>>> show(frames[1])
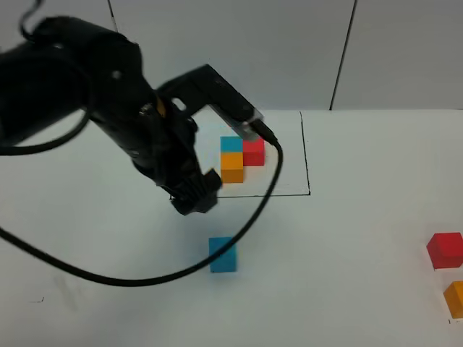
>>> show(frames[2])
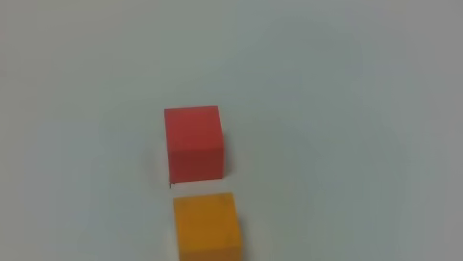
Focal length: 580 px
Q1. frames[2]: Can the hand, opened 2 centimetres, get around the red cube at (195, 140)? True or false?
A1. false

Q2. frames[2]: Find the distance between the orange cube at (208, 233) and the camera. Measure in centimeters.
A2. approx. 36.1 centimetres

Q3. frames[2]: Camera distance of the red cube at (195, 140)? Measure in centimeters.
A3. approx. 40.4 centimetres

